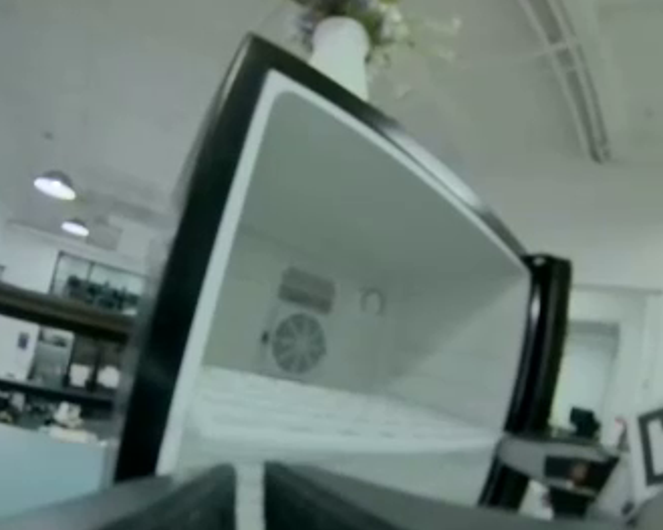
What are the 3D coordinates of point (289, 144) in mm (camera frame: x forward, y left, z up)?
(216, 27, 88)

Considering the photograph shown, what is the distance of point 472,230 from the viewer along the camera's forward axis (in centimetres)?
29.8

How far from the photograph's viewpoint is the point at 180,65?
235.8 cm

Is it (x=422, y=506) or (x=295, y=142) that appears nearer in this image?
(x=422, y=506)

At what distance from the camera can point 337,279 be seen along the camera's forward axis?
44.2 cm

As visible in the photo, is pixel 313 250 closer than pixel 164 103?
Yes

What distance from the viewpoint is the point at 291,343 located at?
14.99 inches

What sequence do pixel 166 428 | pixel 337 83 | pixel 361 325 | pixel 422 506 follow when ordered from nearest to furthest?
pixel 422 506, pixel 166 428, pixel 337 83, pixel 361 325

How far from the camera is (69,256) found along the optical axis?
3.92m

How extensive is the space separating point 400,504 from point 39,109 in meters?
4.44

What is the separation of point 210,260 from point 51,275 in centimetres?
571.7

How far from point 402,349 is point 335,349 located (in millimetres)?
109

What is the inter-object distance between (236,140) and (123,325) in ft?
1.95

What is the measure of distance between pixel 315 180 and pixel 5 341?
5260 mm

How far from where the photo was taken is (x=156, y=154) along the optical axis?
3392 mm

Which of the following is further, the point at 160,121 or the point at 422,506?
the point at 160,121

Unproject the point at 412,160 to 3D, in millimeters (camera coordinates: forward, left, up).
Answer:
(236, -62, 79)

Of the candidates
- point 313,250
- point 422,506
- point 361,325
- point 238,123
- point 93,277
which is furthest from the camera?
point 93,277

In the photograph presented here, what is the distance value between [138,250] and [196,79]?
3.20 metres

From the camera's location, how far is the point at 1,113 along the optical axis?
218.7cm

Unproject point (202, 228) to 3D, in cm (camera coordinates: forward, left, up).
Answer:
(13.5, 6.0, 1.9)

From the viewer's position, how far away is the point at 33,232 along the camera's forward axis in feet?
11.60

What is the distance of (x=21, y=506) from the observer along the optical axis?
0.16 meters
